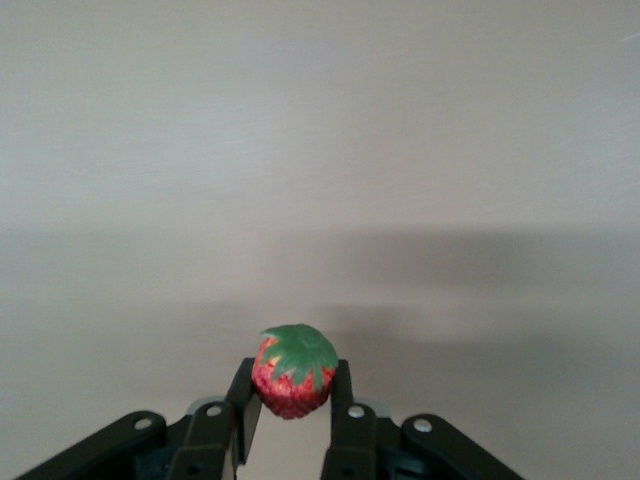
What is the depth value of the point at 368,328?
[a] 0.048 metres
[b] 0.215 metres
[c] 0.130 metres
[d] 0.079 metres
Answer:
b
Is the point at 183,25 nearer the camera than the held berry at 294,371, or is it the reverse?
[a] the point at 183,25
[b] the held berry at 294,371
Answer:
b
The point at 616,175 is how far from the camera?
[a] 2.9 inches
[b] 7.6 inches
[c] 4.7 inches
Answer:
b
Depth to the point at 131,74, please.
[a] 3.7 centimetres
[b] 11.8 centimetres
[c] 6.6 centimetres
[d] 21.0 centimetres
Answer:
d
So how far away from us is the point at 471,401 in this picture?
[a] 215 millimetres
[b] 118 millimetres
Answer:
a
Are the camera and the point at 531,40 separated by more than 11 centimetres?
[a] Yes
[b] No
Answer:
a
